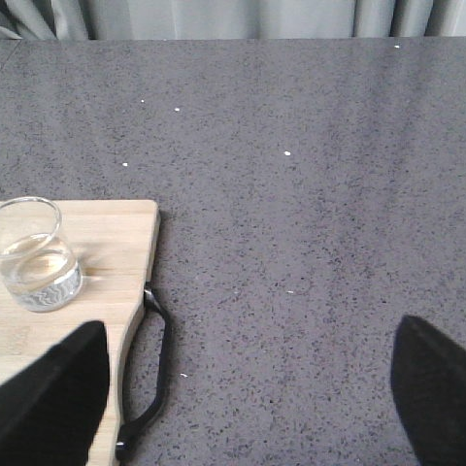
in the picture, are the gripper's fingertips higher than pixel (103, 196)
No

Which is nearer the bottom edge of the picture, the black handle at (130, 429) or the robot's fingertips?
The black handle at (130, 429)

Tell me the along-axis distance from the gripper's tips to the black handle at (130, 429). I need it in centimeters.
About 10.8 centimeters

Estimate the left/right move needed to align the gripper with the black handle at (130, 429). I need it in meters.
Left 0.069 meters

